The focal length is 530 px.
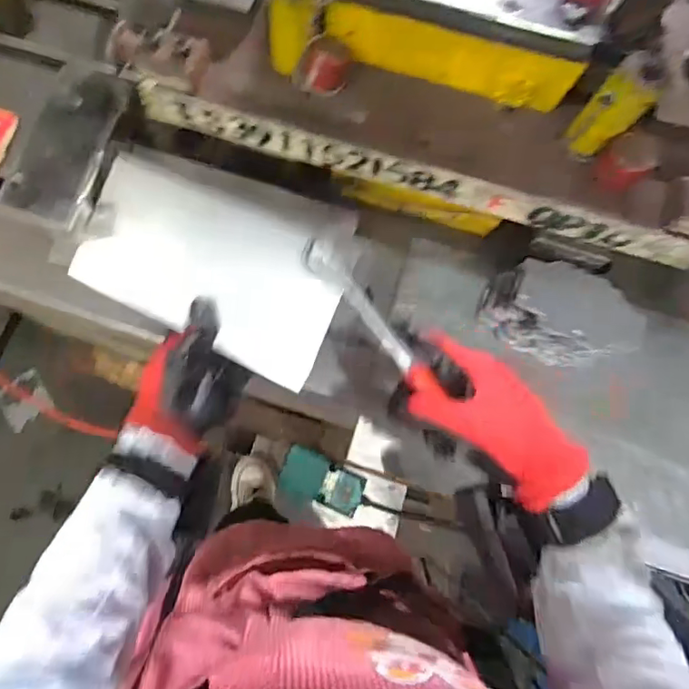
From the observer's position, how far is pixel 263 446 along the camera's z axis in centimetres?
137.1

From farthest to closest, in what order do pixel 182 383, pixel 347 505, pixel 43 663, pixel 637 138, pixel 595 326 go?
pixel 347 505, pixel 595 326, pixel 637 138, pixel 182 383, pixel 43 663

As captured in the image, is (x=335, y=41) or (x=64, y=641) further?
(x=335, y=41)

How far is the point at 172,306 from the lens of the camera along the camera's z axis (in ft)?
1.520

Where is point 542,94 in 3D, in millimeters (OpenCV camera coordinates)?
(186, -240, 491)

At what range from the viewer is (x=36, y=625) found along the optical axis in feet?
1.128

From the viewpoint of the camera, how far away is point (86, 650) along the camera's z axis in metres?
0.339

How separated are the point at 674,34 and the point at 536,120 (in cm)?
17.3

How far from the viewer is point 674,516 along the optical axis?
60.5 centimetres

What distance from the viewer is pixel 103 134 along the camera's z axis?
0.465 metres

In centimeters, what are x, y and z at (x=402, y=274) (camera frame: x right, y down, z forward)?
(6.5, -8.7, 62.0)

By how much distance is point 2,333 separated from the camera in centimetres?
142.5

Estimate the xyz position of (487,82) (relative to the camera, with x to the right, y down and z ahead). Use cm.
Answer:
(13.6, -25.6, 49.3)

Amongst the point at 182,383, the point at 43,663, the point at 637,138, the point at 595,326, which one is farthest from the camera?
the point at 595,326

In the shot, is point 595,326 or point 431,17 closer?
point 431,17

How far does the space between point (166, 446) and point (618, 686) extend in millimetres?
326

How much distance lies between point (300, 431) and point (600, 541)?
91.9 centimetres

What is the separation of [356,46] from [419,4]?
7.3cm

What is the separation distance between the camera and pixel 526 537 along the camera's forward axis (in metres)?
0.383

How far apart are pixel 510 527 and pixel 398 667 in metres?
0.133

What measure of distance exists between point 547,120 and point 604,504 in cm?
34.8

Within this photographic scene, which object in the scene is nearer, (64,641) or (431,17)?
(64,641)

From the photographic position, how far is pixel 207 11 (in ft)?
1.597
